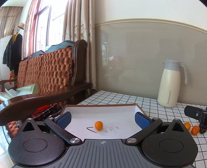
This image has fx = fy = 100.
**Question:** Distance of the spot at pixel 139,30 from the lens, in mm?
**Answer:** 549

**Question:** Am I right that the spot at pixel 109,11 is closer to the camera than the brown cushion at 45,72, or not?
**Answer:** Yes.

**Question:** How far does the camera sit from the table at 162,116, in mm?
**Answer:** 392

